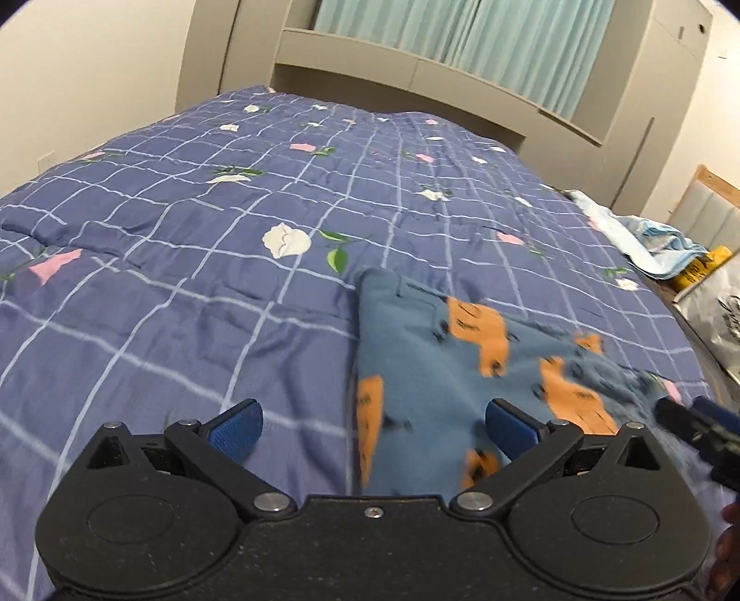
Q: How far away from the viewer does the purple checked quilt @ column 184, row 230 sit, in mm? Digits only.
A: 248
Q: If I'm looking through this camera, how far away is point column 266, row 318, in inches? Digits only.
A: 8.1
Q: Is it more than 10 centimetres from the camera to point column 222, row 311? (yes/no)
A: yes
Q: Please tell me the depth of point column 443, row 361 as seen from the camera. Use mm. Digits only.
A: 172
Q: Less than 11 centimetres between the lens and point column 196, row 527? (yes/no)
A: yes
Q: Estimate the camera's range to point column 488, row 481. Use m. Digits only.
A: 0.067
